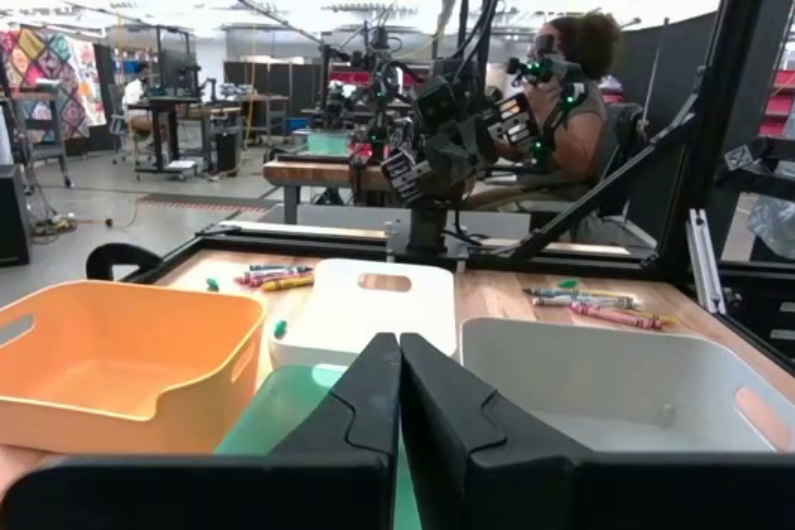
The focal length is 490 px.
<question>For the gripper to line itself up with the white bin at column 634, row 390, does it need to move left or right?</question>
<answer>Right</answer>
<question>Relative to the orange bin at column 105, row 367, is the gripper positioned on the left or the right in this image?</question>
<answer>Right</answer>
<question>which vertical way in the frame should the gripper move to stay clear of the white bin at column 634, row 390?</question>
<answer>Up</answer>
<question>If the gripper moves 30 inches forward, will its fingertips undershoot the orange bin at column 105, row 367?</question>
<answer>No</answer>
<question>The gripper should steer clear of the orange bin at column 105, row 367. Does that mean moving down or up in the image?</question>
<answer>Up</answer>
